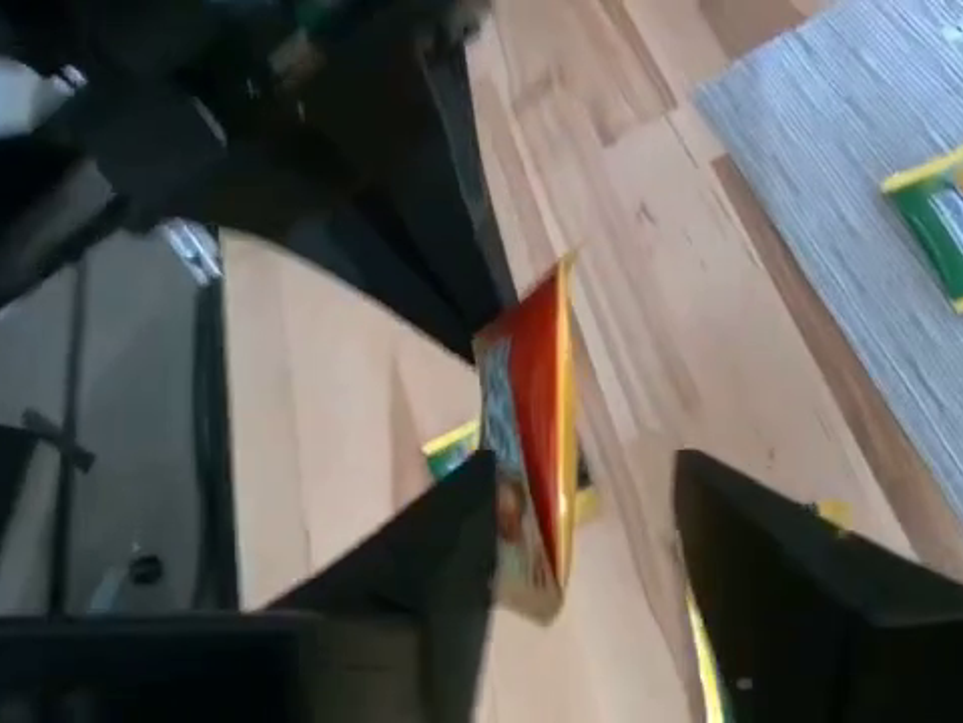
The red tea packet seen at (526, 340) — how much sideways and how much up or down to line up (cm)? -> 1.3 to the left / 1.8 up
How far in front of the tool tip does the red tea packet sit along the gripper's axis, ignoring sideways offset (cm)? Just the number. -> 1.4
